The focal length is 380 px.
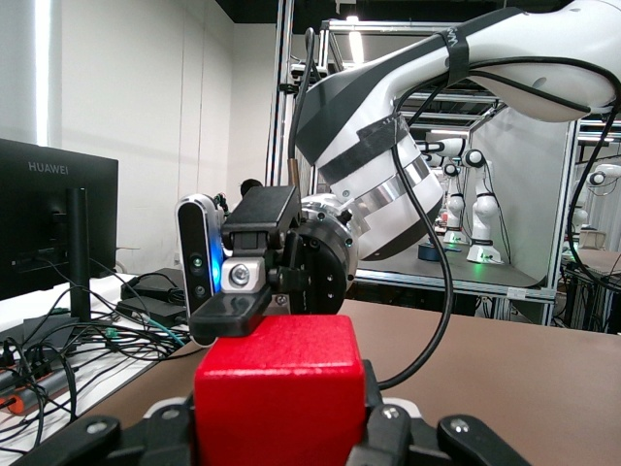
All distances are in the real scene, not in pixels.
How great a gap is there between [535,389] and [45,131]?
2891 mm

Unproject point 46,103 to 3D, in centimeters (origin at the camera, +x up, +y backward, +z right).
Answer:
(85.2, -237.1, -170.3)

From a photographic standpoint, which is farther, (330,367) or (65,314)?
(65,314)

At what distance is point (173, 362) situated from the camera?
30.17 inches

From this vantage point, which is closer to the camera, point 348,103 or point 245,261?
point 245,261

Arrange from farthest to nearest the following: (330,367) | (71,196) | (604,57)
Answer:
(71,196), (604,57), (330,367)

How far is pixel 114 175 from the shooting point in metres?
1.094

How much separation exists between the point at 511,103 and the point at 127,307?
948mm

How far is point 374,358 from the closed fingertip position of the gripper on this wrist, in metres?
0.740

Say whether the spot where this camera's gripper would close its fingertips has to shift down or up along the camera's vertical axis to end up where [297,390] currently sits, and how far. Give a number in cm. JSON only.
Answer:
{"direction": "up", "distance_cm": 2.0}

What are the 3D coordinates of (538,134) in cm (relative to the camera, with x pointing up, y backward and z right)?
(60.8, -220.2, 132.6)

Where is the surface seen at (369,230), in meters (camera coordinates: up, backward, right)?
(0.007, -0.369, 0.054)

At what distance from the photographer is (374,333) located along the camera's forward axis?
1.018 metres

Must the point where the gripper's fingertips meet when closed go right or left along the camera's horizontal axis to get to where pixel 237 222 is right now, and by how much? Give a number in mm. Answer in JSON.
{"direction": "left", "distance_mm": 27}

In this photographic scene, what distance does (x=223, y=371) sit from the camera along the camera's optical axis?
0.106m

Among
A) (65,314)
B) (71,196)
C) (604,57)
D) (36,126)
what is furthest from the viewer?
(36,126)

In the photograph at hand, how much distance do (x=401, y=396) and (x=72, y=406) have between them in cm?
55.0

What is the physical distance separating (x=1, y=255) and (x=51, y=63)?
2.241 meters

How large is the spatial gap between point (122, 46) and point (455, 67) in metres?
3.402

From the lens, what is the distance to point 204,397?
10.6 cm

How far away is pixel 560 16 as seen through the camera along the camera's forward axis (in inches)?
13.66

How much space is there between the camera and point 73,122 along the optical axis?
8.605ft

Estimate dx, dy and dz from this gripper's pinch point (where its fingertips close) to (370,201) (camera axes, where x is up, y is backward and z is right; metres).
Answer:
(0.097, -0.200, 0.065)

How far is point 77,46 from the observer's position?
2.592 m

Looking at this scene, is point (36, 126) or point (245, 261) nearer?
point (245, 261)

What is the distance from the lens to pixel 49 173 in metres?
0.843

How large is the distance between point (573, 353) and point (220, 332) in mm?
1127
